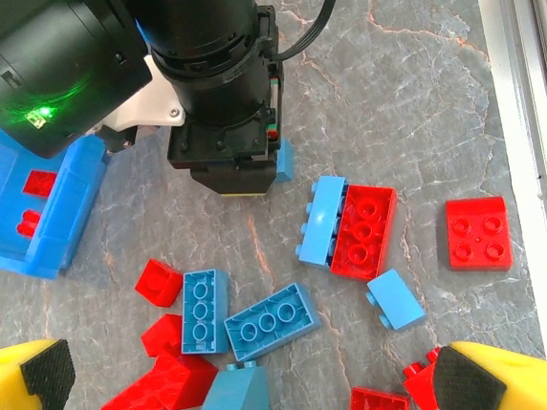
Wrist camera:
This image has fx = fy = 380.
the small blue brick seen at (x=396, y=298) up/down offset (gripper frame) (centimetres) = down: 6.8
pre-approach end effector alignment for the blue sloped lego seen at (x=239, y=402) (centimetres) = left: 0.9 and down: 14.0
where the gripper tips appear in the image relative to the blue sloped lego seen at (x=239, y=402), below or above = above
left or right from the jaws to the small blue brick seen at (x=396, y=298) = right
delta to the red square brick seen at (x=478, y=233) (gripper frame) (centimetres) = right: 13.5, down: 3.4 and forward: 13.1
